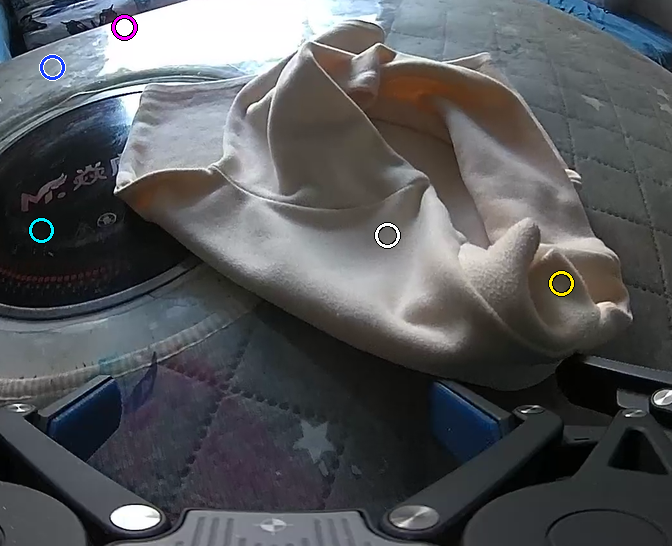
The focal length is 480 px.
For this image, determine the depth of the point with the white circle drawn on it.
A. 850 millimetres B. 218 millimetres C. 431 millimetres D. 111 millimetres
B
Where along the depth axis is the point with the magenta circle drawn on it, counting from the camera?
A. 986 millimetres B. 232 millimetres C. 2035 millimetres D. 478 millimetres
D
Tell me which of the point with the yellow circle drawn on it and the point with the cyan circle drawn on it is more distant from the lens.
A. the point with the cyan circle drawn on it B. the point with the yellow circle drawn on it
A
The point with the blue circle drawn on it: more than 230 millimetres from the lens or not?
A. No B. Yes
B
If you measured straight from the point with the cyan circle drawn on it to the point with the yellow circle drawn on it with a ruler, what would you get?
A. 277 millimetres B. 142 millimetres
A
